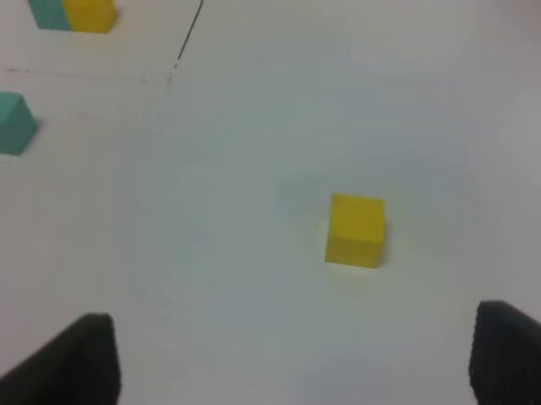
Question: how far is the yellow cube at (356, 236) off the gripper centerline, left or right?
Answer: 66 millimeters right.

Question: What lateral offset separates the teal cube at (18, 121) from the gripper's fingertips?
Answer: 216 millimeters left, more or less.

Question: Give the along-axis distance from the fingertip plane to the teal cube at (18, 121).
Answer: About 358 millimeters, forward only.

